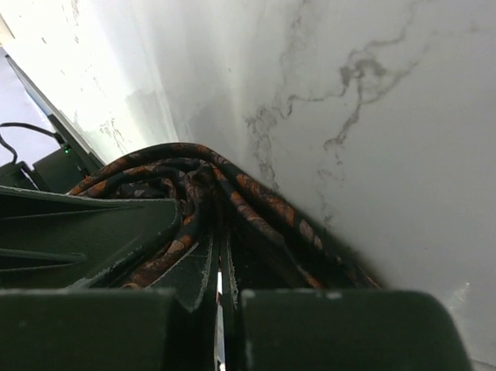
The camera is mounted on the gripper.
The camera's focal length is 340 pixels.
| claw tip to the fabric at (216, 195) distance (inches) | 1 |
